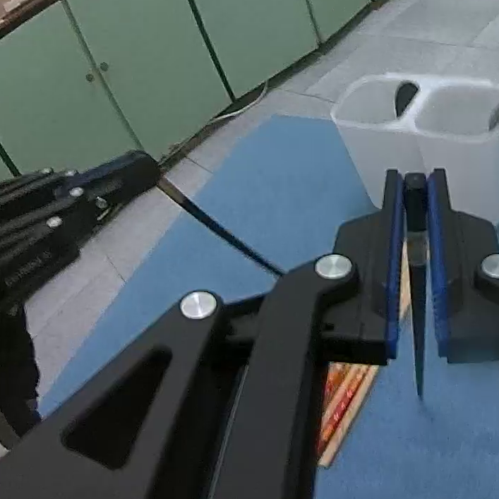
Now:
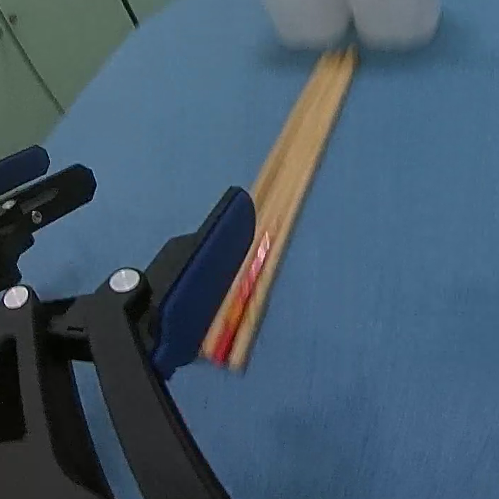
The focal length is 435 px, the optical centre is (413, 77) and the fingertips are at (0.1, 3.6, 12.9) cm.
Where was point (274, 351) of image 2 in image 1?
[353, 457]
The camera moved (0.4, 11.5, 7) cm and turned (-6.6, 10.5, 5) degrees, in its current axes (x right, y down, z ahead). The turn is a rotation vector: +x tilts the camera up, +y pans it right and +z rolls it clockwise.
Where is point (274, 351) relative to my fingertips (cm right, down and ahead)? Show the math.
In image 1: (353, 457)
Lens distortion: too large to triangulate
Estimated depth ~ 16.6 cm
Right of the camera ~ -6.5 cm
Down from the camera ~ 12.8 cm
From the fingertips = (right, down, depth) - fingertips = (-6.5, 12.8, 16.6) - (0.1, 3.6, 12.9) = (-6.6, 9.2, 3.7) cm
Between the fingers? no
